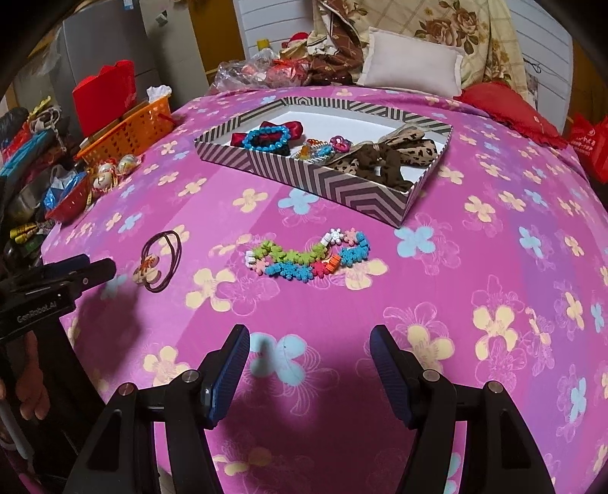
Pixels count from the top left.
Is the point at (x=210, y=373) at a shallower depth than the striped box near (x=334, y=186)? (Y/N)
Y
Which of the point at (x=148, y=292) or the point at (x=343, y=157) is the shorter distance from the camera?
the point at (x=148, y=292)
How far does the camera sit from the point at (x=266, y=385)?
12.6 cm
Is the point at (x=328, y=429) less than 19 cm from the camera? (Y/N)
Y
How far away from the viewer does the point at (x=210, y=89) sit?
80.3 cm
